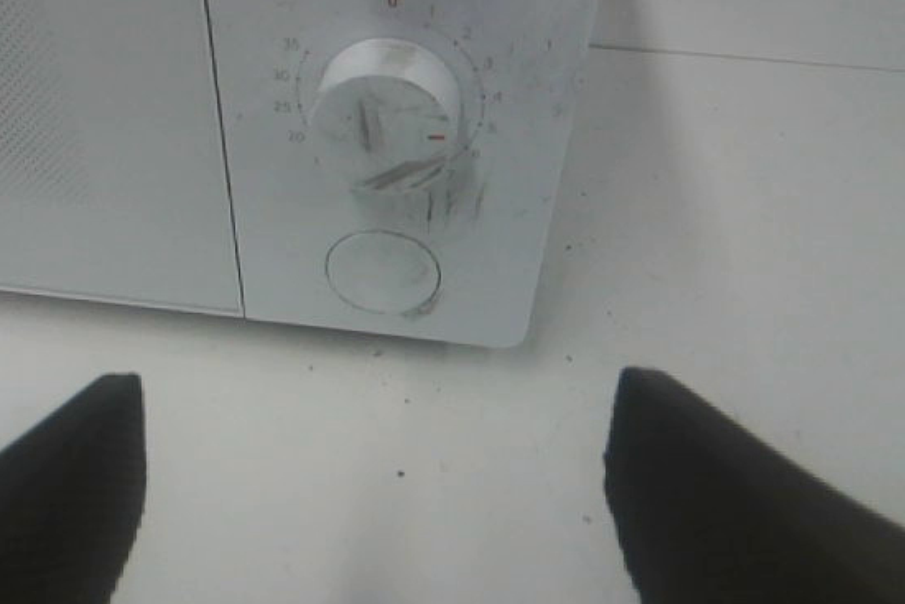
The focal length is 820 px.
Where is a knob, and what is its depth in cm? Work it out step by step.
Location: (387, 132)
Opposite edges: (386, 40), (386, 191)
Size in the image = 191 − 40 = 151 px
Physical size ≈ 3.8 cm
Depth = focal length × physical size ÷ size in the image = 820 × 3.8 ÷ 151 = 20.6 cm
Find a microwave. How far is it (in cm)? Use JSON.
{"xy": [237, 84], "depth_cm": 21.5}
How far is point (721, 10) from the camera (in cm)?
50.8
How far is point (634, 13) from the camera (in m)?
0.500
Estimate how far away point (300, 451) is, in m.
0.256
